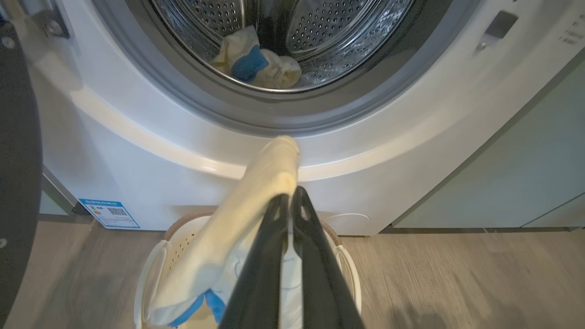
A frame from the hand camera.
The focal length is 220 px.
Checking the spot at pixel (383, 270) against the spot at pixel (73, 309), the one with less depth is the spot at pixel (73, 309).
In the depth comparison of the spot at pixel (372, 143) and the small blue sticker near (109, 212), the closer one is the spot at pixel (372, 143).
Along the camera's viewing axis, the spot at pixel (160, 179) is 32.3 centimetres out.
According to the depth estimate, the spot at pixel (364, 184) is 36.2 centimetres from the camera.
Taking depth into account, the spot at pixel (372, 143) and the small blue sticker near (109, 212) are 46.3 centimetres apart.
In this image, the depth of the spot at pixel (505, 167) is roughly 35.7 centimetres.
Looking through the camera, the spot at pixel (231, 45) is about 43.9 centimetres away.
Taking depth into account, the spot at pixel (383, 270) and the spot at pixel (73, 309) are 63.0 centimetres apart.
